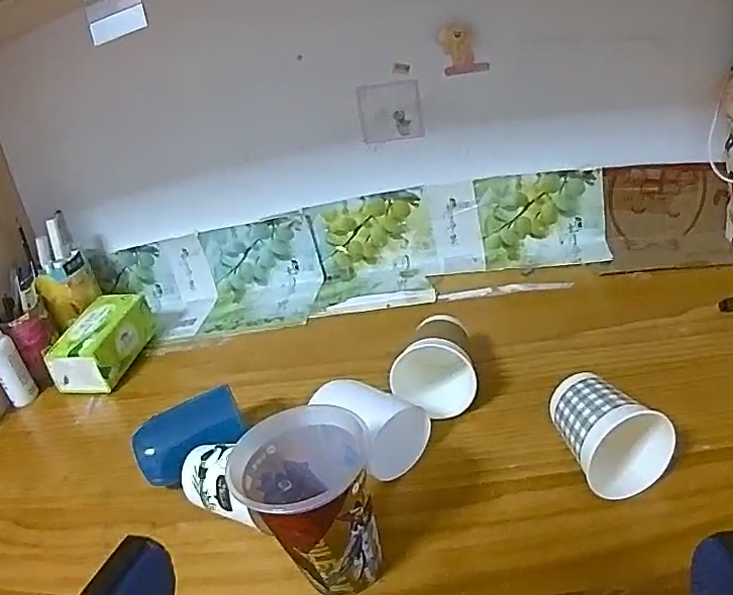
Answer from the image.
<question>So how far away from us is the spot at pixel x=689, y=122 in this picture?</question>
<answer>64.0 centimeters</answer>
<question>Is the spot at pixel x=79, y=198 nearer the camera than the spot at pixel x=476, y=558 is?</question>
<answer>no</answer>
<question>Give the depth of the checked paper cup at x=613, y=435 relative to the camera.</question>
<answer>38.3 centimeters</answer>
<question>Of the two, the spot at pixel x=478, y=12 and the spot at pixel x=700, y=481, which one is farther back?</question>
<answer>the spot at pixel x=478, y=12</answer>
<question>What's the distance from my viewpoint to the spot at pixel x=504, y=490?</question>
<answer>43.2 centimeters</answer>
<question>If you stretched a string from the checked paper cup at x=613, y=435 straight to the spot at pixel x=689, y=122, how long would it be?</question>
<answer>44.8 centimeters</answer>
<question>I'd like to know the distance between the spot at pixel x=700, y=481 and the spot at pixel x=504, y=490.</question>
<answer>14.6 centimeters</answer>
<question>What distance is there between the spot at pixel x=476, y=558 and the spot at pixel x=606, y=38?</question>
<answer>55.2 centimeters</answer>
